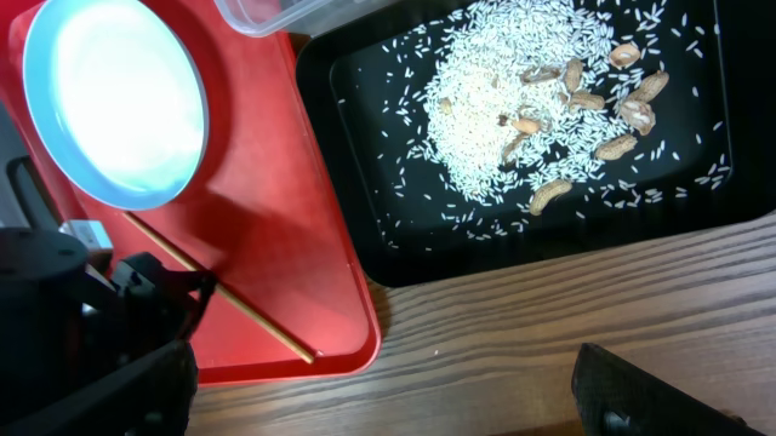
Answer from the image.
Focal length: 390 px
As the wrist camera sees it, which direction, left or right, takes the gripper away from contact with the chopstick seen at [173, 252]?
right

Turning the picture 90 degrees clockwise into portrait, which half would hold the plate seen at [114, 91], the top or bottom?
top

